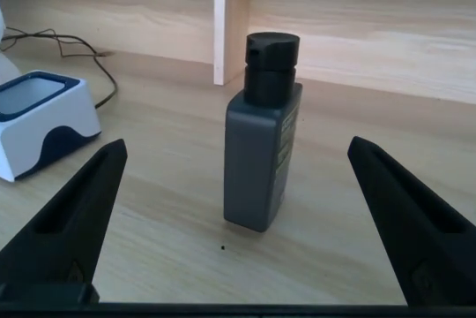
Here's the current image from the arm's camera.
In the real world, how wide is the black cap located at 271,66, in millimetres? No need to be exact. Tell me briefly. Maybe 27 millimetres.
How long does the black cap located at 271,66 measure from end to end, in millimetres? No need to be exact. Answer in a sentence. It comes to about 41 millimetres.
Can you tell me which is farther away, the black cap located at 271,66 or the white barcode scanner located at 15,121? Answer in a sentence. The farther one is the white barcode scanner.
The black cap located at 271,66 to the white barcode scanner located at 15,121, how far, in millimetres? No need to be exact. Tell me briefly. Roughly 218 millimetres in a straight line.
